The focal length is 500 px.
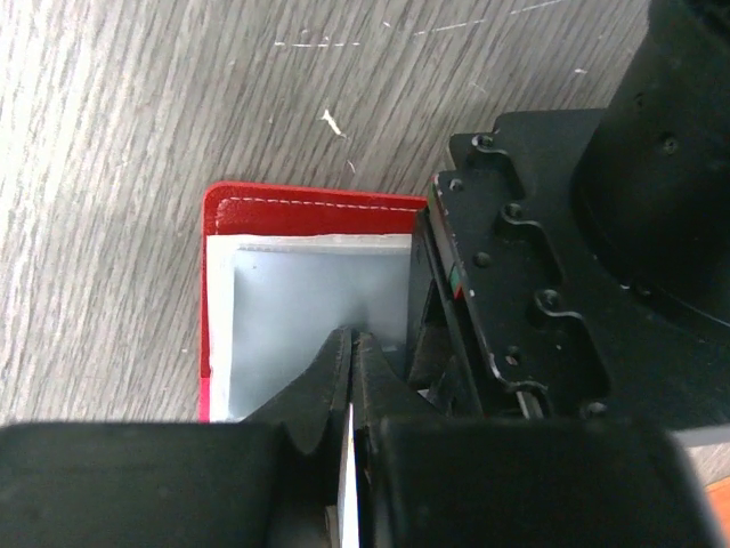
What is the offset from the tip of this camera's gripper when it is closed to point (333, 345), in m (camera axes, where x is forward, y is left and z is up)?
(-0.023, 0.003, 0.002)

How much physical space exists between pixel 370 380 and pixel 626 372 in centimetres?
4.6

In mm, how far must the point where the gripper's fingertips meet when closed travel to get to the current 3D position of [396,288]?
23

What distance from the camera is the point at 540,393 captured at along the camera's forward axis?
8.1 cm

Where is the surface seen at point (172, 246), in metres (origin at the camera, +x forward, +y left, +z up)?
(0.124, 0.048, 0.007)

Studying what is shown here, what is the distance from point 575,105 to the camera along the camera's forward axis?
141 millimetres

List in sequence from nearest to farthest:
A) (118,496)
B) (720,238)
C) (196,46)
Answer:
(118,496) → (720,238) → (196,46)

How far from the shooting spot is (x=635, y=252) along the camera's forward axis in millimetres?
81

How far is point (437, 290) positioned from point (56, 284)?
0.092 metres

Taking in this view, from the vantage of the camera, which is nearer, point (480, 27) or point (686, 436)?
point (686, 436)

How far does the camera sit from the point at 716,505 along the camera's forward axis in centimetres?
28.6

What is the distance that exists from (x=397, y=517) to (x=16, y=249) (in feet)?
0.388

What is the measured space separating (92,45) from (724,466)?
36.4 centimetres

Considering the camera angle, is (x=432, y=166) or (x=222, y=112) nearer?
(x=222, y=112)

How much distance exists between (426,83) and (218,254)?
6.8 cm

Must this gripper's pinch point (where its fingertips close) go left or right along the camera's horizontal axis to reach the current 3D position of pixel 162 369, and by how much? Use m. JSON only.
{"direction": "left", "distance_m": 0.053}

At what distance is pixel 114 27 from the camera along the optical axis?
99mm

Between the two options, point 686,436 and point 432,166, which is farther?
point 432,166

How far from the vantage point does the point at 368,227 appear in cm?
13.5

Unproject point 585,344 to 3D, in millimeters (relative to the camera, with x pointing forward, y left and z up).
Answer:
(83, -37, -12)

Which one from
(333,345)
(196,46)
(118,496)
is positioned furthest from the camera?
(333,345)

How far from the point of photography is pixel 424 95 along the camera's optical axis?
0.126m

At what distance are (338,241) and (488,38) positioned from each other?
64 millimetres

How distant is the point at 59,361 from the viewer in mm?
128

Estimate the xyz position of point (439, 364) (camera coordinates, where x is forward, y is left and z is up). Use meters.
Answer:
(0.137, -0.021, -0.025)

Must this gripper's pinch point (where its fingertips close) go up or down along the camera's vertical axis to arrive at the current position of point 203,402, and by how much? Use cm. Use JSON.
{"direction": "down", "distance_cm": 1.9}

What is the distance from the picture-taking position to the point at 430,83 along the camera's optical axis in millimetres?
125
